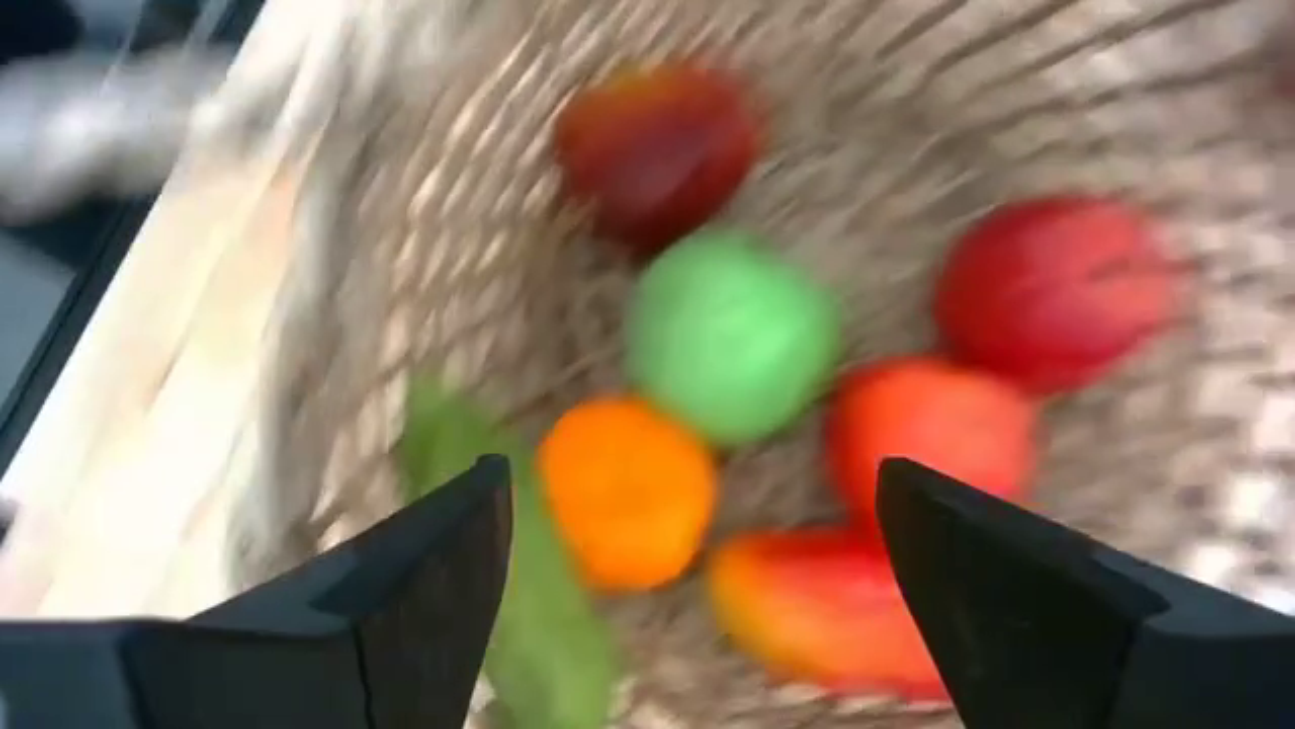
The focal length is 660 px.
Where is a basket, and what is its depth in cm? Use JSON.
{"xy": [956, 104], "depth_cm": 30.5}
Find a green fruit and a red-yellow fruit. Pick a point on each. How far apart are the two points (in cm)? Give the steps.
Green fruit: pixel (735, 320), depth: about 23.0 cm
Red-yellow fruit: pixel (812, 610), depth: about 23.7 cm
Difference in the image plane: about 10.8 cm
Depth difference = 23.7 - 23.0 = 0.7 cm
Distance = sqrt(difference in the image plane^2 + depth difference^2) = sqrt(10.8^2 + 0.7^2) = 10.8 cm
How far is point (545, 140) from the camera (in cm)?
27.9
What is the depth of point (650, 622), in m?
0.298
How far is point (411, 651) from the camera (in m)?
0.066
